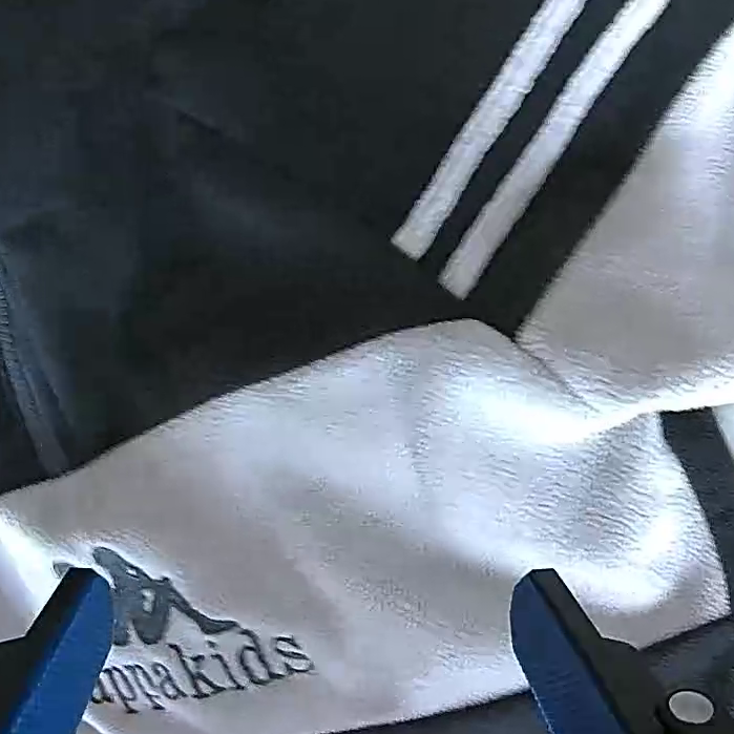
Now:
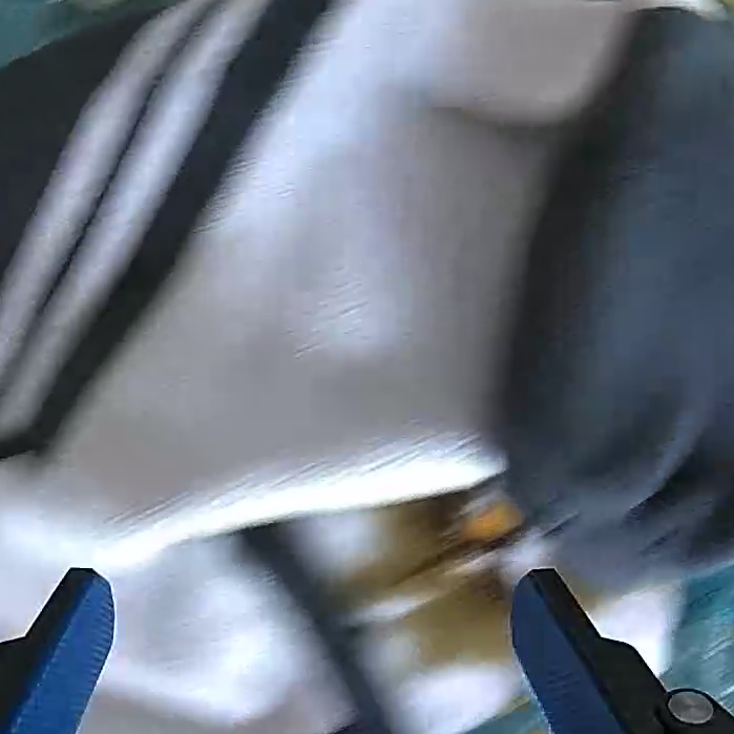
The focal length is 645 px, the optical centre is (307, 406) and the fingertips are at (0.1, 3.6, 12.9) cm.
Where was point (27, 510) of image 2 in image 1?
[473, 368]
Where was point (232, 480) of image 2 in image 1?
[690, 366]
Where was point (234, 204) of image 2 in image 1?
[693, 113]
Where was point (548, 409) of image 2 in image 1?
out of view
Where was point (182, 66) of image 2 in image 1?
out of view
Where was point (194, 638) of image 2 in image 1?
[618, 518]
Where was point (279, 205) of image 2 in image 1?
[729, 123]
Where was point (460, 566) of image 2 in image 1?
out of view
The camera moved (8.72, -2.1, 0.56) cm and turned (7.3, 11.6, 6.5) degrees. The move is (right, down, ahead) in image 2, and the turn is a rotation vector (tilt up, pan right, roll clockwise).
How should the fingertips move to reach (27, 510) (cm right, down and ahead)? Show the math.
Same point in image 1: (473, 368)
Lens distortion: too large to triangulate
Estimated depth ≈ 17.5 cm
Right of the camera ≈ -8.2 cm
Down from the camera ≈ 3.1 cm
Offset = (right, down, depth) - fingertips = (-8.2, 3.1, 17.5) - (0.1, 3.6, 12.9) = (-8.3, -0.5, 4.6) cm
Would the fingertips close on that exact spot? no
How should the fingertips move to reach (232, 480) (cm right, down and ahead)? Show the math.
Same point in image 1: (690, 366)
Lens distortion: too large to triangulate
Estimated depth ≈ 16.3 cm
Right of the camera = (x - centre x) × depth / focal length = (232 - 307) × 16.3 / 645 = -1.9 cm
Down from the camera = (y - centre y) × depth / focal length = (480 - 406) × 16.3 / 645 = 1.9 cm
Offset = (right, down, depth) - fingertips = (-1.9, 1.9, 16.3) - (0.1, 3.6, 12.9) = (-2.0, -1.7, 3.4) cm
Would the fingertips close on that exact spot? no
